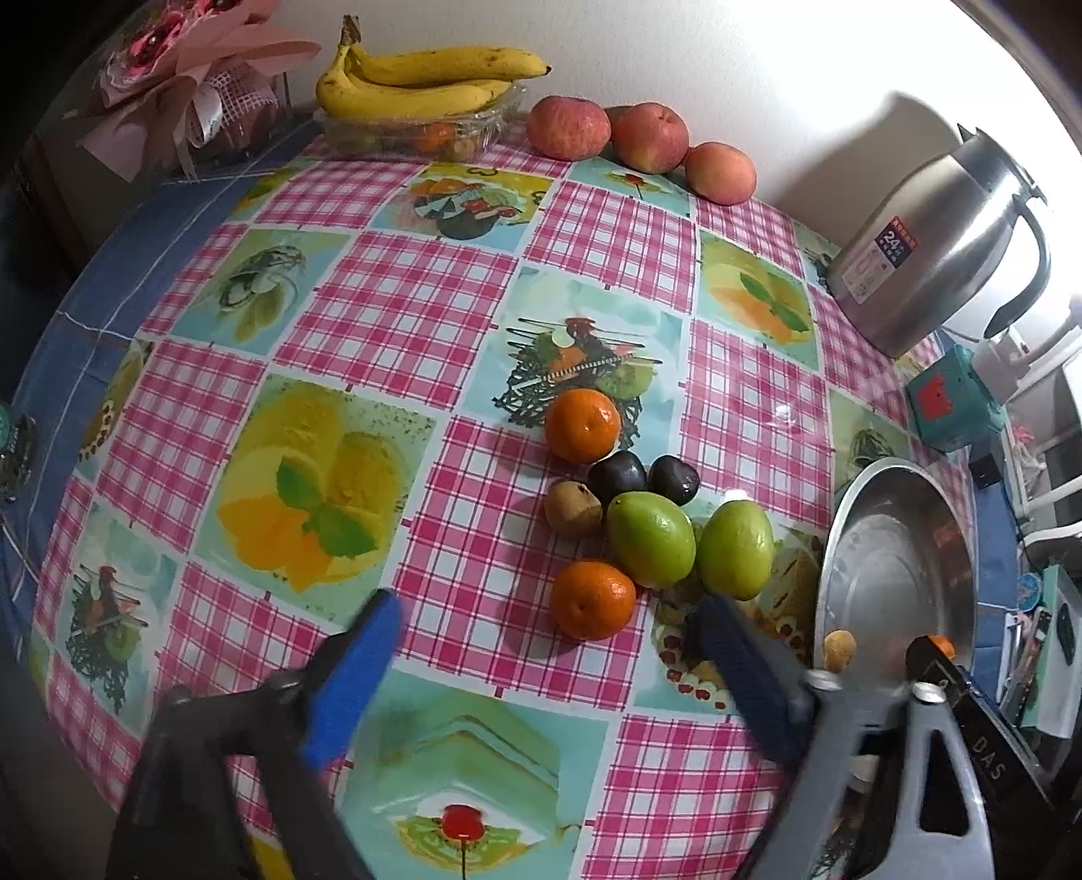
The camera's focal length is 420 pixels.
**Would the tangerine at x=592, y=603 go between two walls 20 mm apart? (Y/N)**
N

